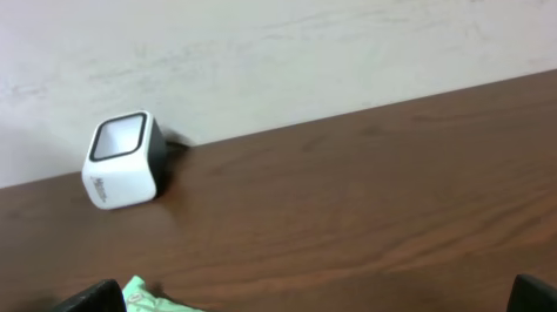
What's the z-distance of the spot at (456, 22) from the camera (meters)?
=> 0.548m
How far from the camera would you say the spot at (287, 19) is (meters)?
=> 0.549m
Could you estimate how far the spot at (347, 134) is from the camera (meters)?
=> 0.550m
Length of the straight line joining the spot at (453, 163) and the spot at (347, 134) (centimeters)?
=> 16.7cm
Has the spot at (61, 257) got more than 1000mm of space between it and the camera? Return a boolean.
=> false
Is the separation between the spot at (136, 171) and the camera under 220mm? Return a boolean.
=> false
